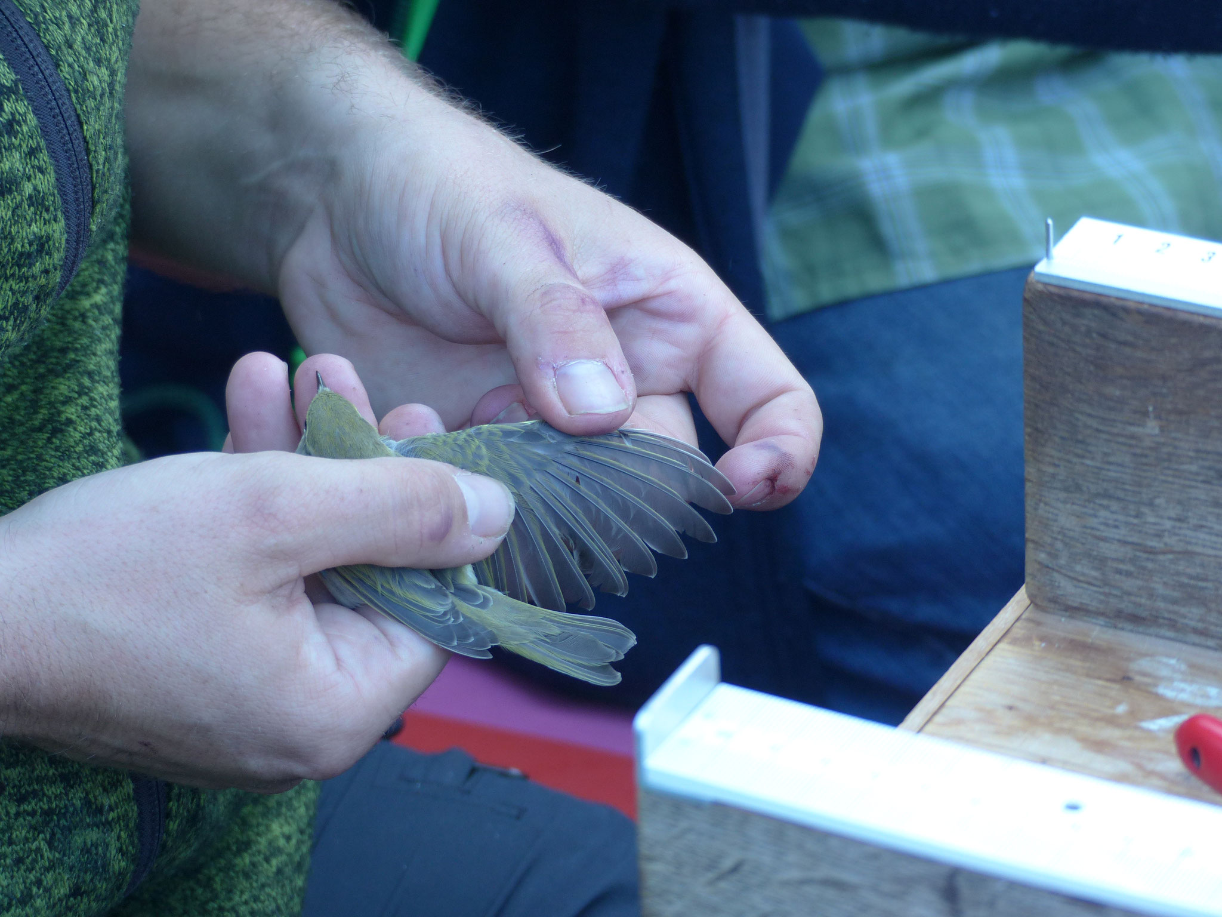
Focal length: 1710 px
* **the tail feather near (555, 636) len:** 0.047 m
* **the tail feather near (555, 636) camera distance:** 0.450 m
